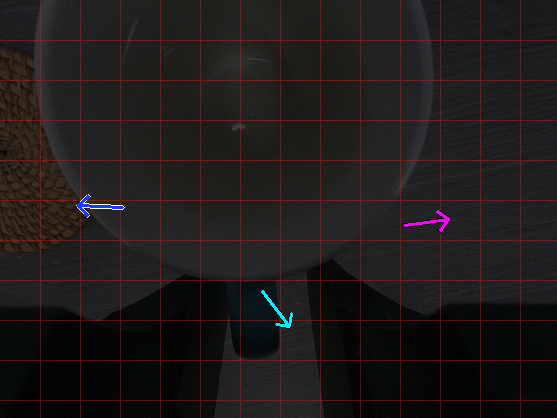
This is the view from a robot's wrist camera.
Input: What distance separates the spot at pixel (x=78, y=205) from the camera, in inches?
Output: approximately 7.3 inches
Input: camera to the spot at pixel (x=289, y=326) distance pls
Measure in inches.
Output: approximately 8.2 inches
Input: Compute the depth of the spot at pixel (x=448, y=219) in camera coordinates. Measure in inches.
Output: approximately 7.6 inches
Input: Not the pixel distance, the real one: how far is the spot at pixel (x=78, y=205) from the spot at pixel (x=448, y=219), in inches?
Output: approximately 8.1 inches
